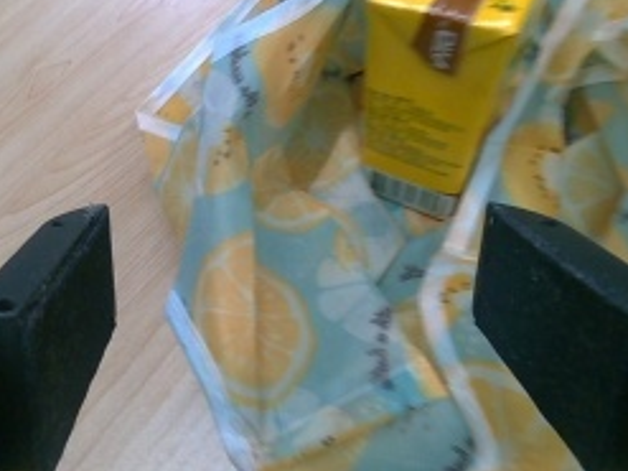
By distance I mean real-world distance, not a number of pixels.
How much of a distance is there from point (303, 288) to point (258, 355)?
0.031 metres

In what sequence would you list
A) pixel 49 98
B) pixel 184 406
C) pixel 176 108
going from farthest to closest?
1. pixel 49 98
2. pixel 176 108
3. pixel 184 406

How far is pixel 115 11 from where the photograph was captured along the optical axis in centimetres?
31.0

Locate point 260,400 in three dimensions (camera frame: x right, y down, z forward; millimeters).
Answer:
(-16, 48, 162)

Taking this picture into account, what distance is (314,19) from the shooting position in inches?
7.57

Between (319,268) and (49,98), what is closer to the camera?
(319,268)

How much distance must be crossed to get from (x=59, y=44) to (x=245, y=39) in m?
0.179

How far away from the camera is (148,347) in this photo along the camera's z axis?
224mm

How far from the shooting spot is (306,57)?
19.6 cm

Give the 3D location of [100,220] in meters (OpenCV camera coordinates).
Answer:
(-0.037, -0.003, 0.091)

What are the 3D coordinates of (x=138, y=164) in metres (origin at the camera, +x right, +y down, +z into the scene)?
(-0.087, -0.035, 0.263)

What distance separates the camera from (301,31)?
191 mm

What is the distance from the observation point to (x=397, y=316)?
0.192 meters

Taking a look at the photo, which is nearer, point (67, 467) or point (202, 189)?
point (202, 189)

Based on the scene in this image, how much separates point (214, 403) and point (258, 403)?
0.013 meters

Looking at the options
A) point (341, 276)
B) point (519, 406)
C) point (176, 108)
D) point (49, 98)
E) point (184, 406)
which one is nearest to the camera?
point (519, 406)

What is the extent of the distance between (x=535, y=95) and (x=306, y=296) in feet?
0.407

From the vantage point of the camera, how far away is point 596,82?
232 millimetres

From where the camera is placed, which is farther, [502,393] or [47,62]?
[47,62]

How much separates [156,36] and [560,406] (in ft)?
0.927

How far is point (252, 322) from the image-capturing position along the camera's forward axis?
168 mm

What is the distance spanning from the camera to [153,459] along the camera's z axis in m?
0.206

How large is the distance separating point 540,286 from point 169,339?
0.170m
